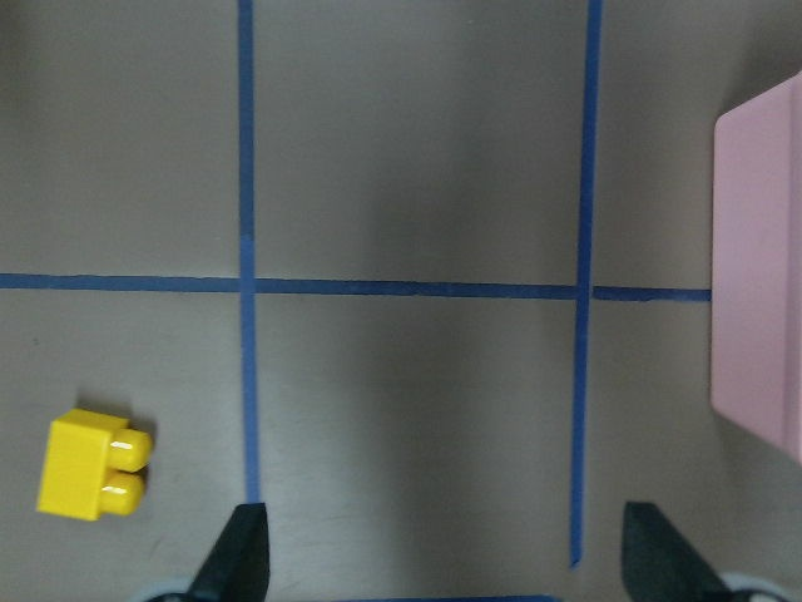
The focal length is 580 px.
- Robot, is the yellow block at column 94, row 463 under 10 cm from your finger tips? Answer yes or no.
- no
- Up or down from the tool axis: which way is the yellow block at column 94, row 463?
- down
